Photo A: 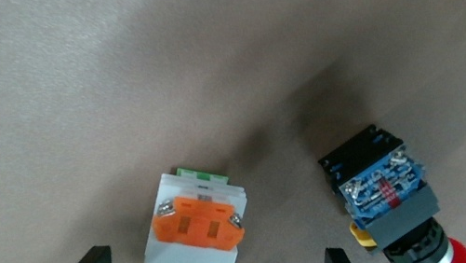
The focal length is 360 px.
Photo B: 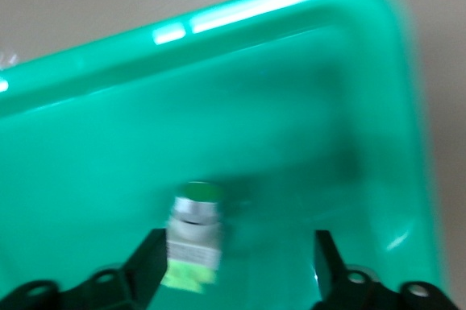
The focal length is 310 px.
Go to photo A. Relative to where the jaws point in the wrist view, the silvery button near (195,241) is 14 mm up.
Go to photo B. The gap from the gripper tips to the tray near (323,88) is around 98 mm.
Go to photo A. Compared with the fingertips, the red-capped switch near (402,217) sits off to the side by 80 mm to the right.
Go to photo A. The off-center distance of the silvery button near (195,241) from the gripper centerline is 9 mm to the left.
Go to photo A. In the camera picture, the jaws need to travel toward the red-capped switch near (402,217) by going up.
